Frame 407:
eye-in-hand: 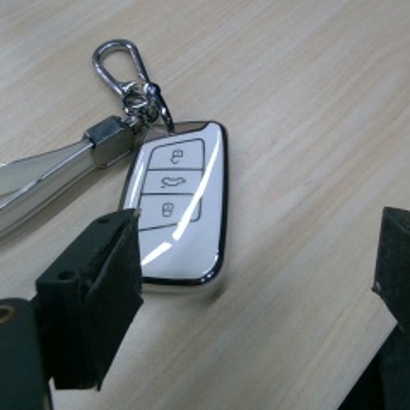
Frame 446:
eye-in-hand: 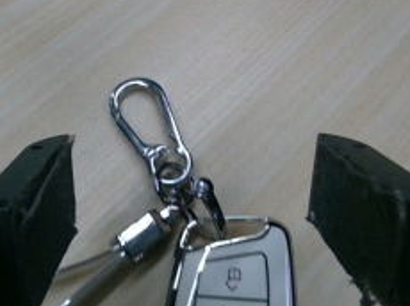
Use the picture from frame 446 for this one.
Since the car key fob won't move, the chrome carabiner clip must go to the right in the image to meet it.
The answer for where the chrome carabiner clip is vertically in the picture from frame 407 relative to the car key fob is up.
